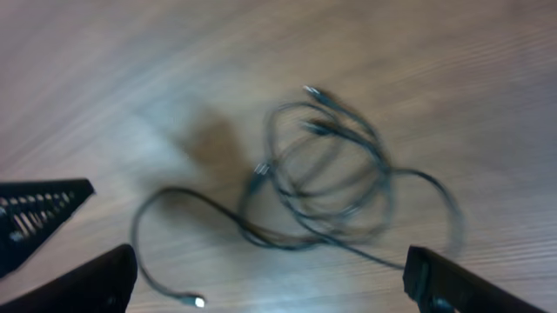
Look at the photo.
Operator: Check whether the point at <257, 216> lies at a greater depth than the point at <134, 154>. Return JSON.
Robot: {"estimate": false}
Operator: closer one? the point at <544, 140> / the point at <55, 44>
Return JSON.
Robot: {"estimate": "point at <544, 140>"}
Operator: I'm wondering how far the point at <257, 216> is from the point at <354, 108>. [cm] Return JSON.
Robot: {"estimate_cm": 15.5}
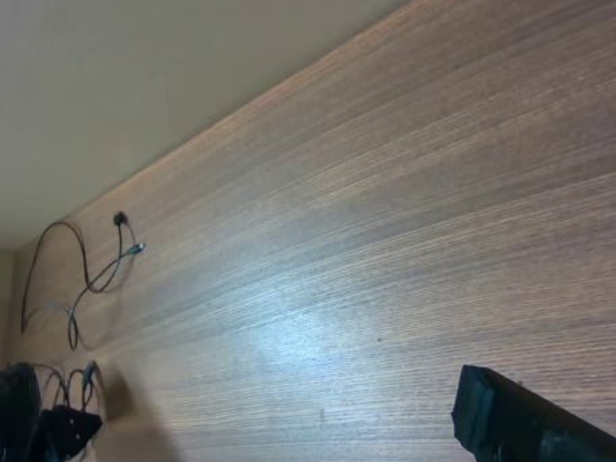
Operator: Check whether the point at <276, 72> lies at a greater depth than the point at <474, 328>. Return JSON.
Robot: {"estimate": true}
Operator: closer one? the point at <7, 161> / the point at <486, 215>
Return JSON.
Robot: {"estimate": "point at <486, 215>"}
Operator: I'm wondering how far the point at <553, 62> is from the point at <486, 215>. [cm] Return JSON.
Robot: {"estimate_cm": 13.0}
